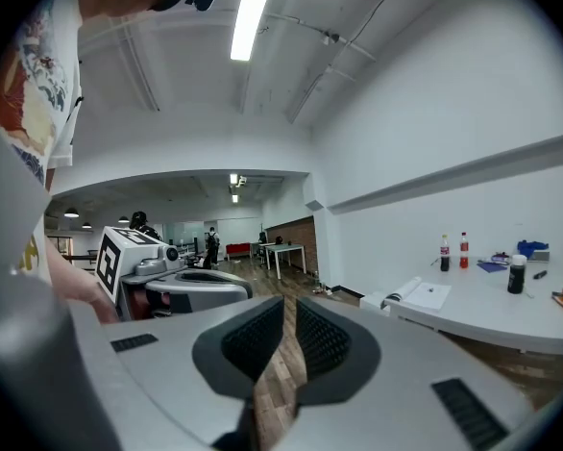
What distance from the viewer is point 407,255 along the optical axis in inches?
48.51

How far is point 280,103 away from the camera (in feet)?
6.894

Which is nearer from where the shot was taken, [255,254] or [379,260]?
[379,260]

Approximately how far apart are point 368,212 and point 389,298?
4.717ft

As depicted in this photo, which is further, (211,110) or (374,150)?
(211,110)

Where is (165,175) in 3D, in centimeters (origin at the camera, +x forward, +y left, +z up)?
(191.2, 184.8, 79.0)

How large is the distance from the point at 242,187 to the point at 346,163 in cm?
434.8

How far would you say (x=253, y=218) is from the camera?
608.5 centimetres

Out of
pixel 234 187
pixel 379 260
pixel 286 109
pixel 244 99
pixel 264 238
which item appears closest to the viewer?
pixel 379 260

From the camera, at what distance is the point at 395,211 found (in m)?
1.362

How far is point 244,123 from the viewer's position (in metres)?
2.155

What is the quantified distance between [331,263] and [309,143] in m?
2.212

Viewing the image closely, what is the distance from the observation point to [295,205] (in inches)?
146.20

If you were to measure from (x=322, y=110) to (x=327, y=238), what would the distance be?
89.08 inches

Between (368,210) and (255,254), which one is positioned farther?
(255,254)

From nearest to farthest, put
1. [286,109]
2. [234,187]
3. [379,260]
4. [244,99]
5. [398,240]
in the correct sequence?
[398,240]
[379,260]
[244,99]
[286,109]
[234,187]

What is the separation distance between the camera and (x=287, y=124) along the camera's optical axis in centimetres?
238.5

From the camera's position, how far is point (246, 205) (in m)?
6.026

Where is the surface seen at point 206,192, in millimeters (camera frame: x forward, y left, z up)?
(5475, 3062, 1319)

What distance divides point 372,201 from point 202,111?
9.892 ft

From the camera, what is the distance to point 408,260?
4.013 ft

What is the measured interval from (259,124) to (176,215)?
501.9cm

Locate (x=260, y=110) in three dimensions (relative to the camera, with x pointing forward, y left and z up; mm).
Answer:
(2203, 385, 2073)
